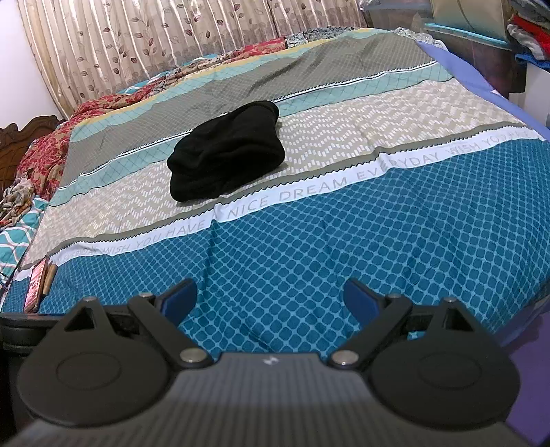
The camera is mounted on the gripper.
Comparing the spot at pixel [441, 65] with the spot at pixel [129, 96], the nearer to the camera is the spot at pixel [441, 65].
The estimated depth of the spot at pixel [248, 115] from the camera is 38.6 centimeters.
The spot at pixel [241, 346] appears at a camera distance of 19.8 centimeters.
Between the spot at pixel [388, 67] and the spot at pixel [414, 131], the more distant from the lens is the spot at pixel [388, 67].
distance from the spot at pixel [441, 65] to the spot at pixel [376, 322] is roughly 72.9 centimeters
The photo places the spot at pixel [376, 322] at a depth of 7.0 centimeters.
